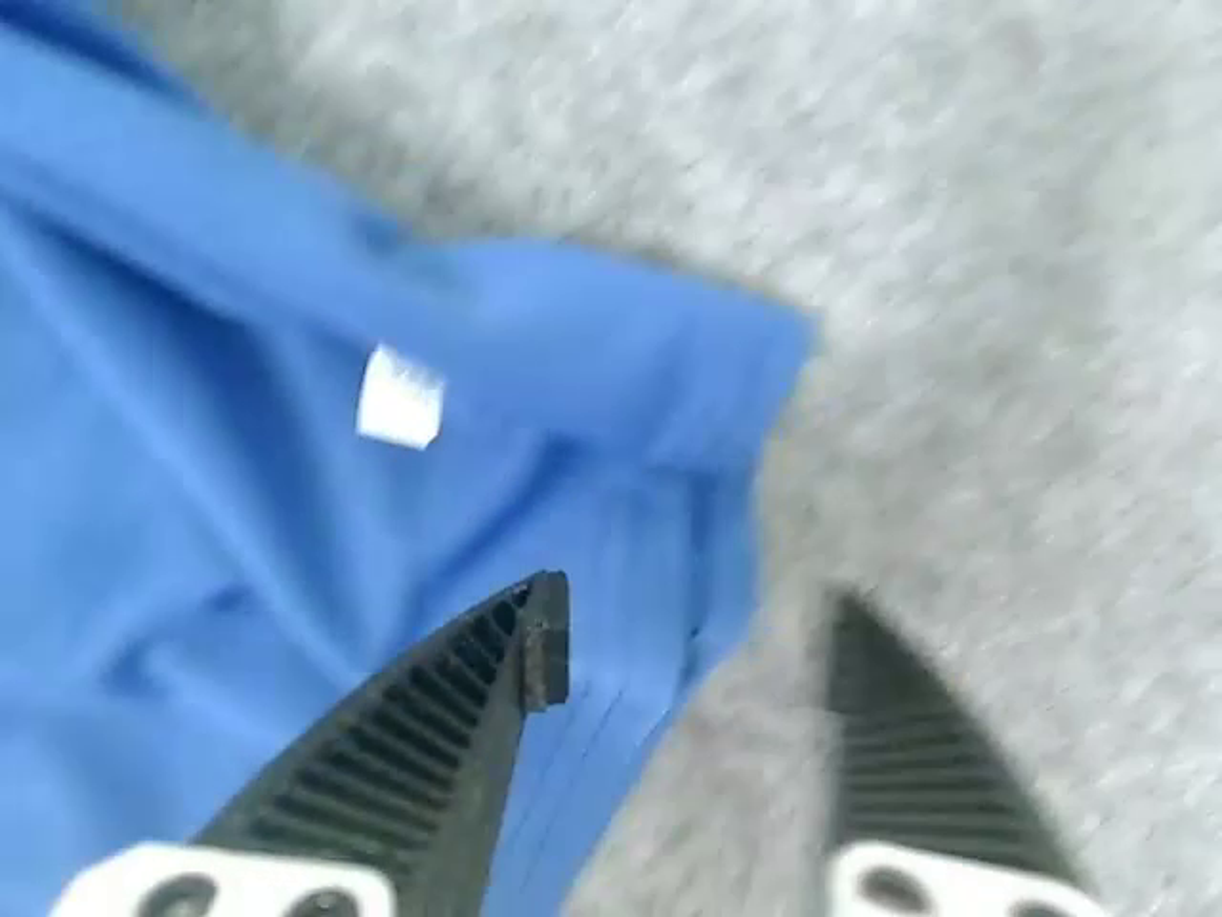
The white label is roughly 0.017 m across.
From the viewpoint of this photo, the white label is 0.188 m away.
